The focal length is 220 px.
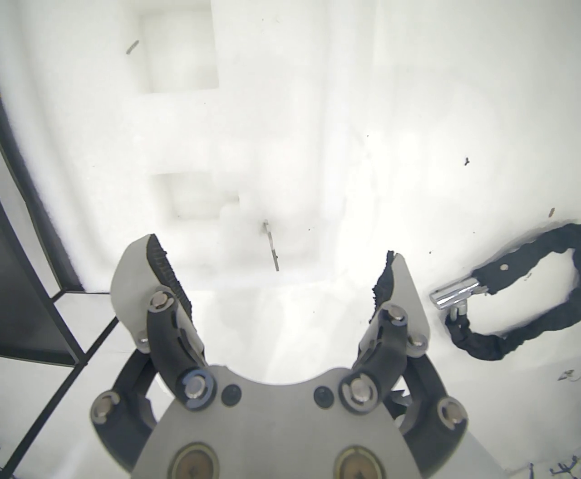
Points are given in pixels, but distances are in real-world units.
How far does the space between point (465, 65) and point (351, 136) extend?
0.096m

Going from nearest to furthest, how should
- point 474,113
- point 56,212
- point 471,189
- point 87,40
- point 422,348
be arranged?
point 422,348, point 87,40, point 56,212, point 474,113, point 471,189

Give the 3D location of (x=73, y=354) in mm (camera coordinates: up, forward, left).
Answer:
(-331, 596, 604)

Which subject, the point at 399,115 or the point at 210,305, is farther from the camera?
the point at 210,305

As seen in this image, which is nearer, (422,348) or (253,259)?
(422,348)

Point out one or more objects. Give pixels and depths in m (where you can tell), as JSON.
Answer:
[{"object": "white foam tray", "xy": [272, 114], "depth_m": 0.119}, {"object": "chain lock", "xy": [522, 289]}, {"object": "small metal pin", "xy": [132, 46], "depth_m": 0.105}, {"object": "small flat metal key", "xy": [271, 244], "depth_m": 0.157}]

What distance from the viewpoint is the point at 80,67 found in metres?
0.105

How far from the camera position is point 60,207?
0.128m

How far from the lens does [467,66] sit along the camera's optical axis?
5.69 inches

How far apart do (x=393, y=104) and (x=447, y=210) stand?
0.109 metres

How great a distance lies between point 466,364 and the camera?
0.302 meters

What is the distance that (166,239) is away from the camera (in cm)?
15.4

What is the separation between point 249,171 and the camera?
0.134 meters

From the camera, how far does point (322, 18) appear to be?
0.101 m

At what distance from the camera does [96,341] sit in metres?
0.729

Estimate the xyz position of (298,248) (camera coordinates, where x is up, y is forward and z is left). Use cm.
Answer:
(-0.4, 15.9, -1.5)

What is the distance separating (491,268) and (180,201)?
0.304m

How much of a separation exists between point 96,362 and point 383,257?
164.6 cm
